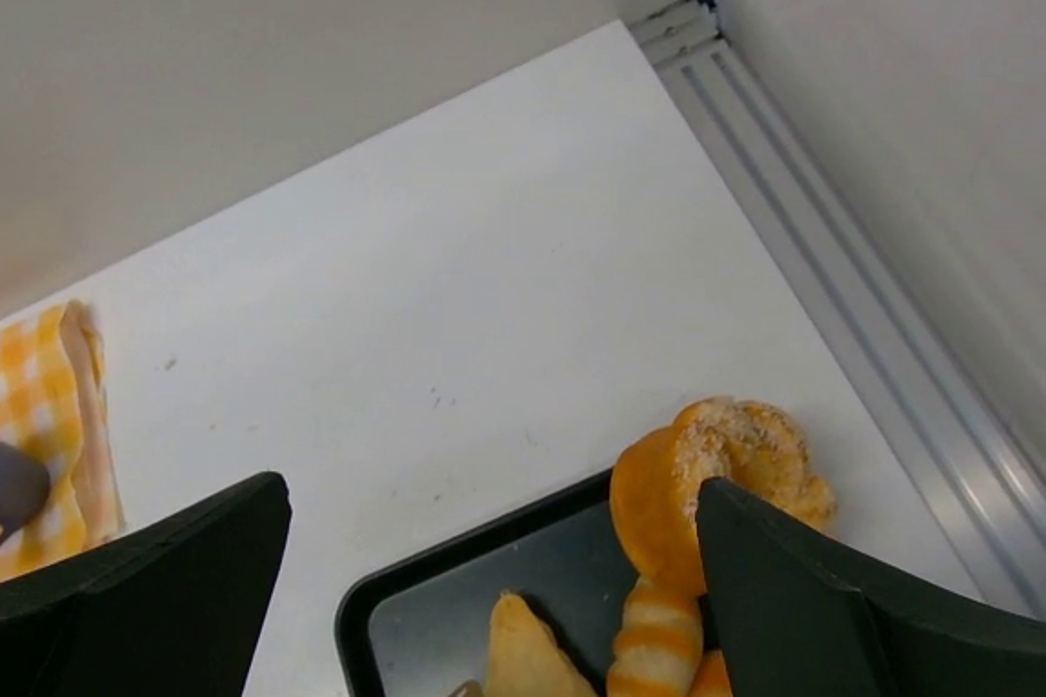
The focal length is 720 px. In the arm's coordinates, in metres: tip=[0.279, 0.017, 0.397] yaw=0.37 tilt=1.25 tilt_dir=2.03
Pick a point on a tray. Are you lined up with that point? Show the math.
Tray: pixel (413, 623)
Going straight down, the gripper lands at: (645, 618)
Error right in the image ≈ -0.175 m
Error up in the image ≈ 0.002 m
Image right, in the arm's axes = (cos(yaw), sin(yaw)) = (cos(0.37), sin(0.37)) = (0.932, 0.362)
Image up, in the arm's axes = (-sin(yaw), cos(yaw)) = (-0.362, 0.932)
Move = error right · image right + error up · image up = -0.175 · (0.932, 0.362) + 0.002 · (-0.362, 0.932) = (-0.164, -0.061) m
New position = tip + move = (0.279, 0.017) + (-0.164, -0.061) = (0.115, -0.044) m
Length of the move = √((-0.164)² + (-0.061)²) = 0.175 m
Lined up (within 0.02 m)? 0.175 ≥ 0.02, so no
